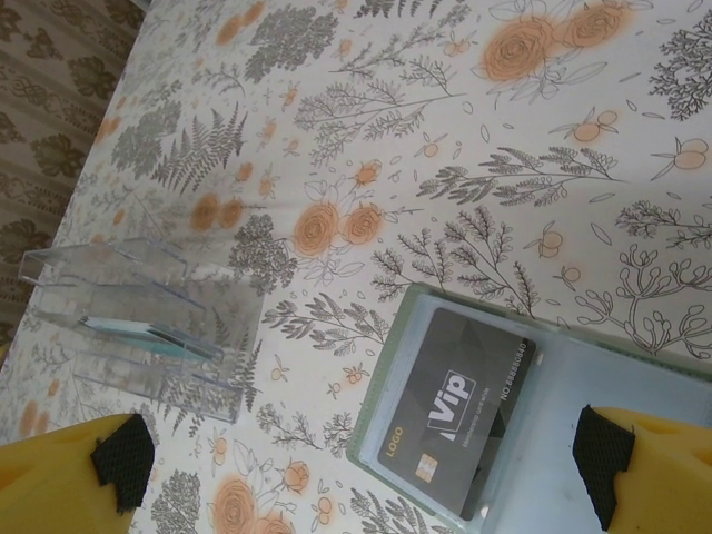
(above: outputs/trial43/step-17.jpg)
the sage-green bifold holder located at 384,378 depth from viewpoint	23.5 cm
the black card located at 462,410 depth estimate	20.5 cm
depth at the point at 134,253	45.8 cm
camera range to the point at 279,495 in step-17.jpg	26.1 cm
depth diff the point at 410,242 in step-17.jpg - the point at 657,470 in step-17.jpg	19.3 cm
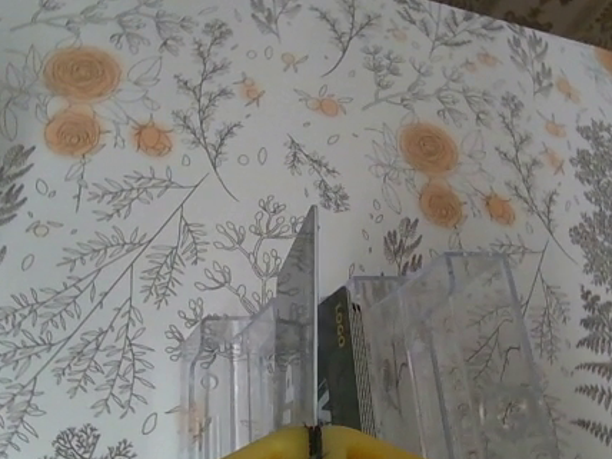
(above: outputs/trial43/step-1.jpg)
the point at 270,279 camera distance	27.2 cm
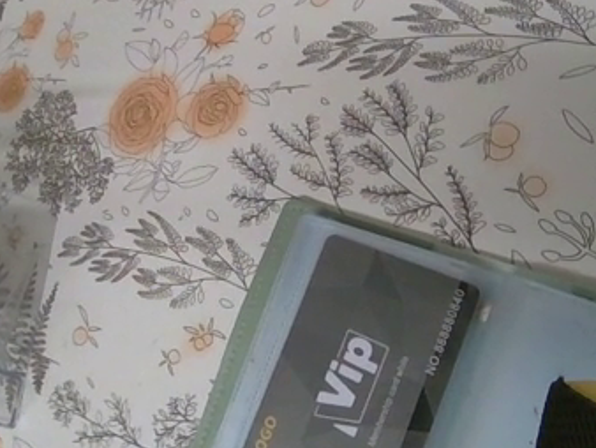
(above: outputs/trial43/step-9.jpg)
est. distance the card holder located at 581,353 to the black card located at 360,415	6.6 cm
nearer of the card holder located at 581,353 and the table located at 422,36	the card holder
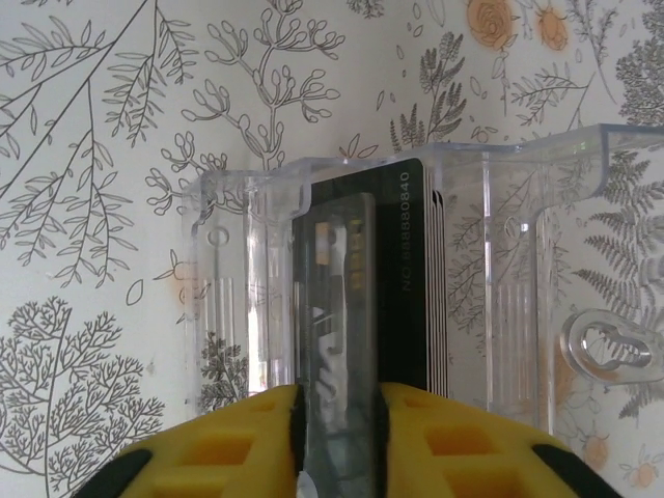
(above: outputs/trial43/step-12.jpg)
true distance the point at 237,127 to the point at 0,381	11.2 cm
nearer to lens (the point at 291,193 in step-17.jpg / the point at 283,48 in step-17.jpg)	the point at 291,193 in step-17.jpg
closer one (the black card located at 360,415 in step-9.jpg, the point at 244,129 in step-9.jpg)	the black card located at 360,415 in step-9.jpg
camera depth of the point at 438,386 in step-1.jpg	26.7 cm
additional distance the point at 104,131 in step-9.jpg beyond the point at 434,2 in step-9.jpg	6.3 cm
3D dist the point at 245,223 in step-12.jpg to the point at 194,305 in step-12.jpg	3.5 cm
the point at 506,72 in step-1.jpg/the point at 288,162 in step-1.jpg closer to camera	the point at 288,162 in step-1.jpg
